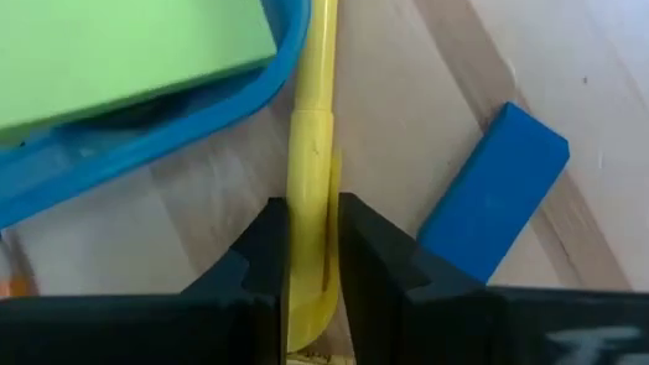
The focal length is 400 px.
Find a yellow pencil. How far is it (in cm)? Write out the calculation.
Pixel: (313, 105)
Edges: (288, 140), (334, 141)
Apparent span = sqrt((334 - 288)^2 + (141 - 140)^2) = 46 px
Actual span ≈ 1.2 cm
Distance from the camera = focal length * actual span / apparent span = 400 * 1.2 / 46 = 10.4 cm
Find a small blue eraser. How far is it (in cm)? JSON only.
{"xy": [492, 198], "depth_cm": 10.3}
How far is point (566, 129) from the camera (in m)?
0.109
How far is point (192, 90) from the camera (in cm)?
10.7
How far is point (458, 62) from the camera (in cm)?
11.2
